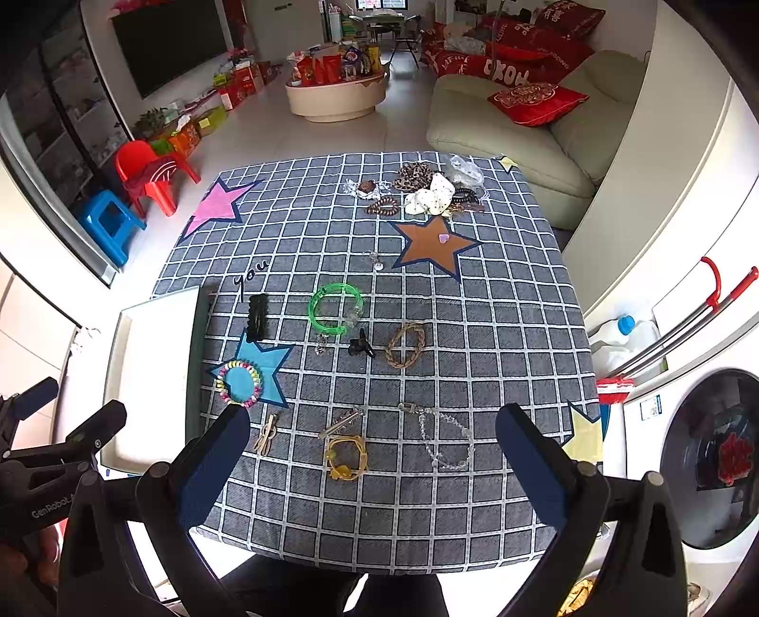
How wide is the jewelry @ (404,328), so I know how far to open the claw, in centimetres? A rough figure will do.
4
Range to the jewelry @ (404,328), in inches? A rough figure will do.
15
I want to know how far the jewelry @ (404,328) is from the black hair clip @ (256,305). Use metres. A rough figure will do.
0.22
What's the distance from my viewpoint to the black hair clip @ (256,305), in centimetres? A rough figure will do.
42
